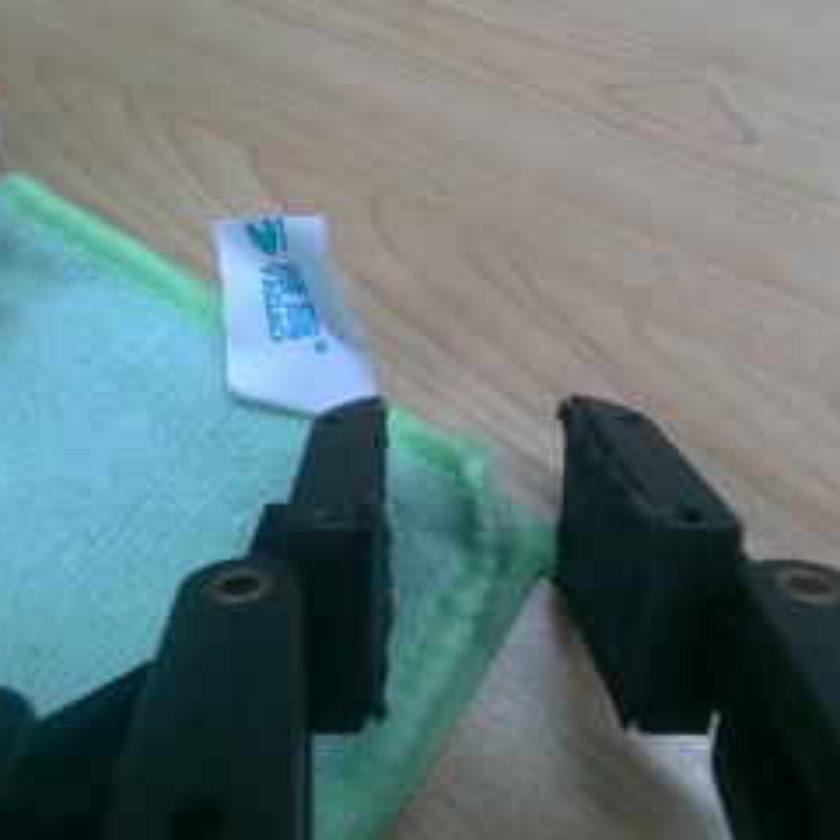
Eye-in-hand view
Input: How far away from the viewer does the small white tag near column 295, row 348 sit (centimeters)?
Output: It's about 10.9 cm away.
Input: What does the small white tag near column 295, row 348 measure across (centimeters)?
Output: Probably around 1.8 cm.
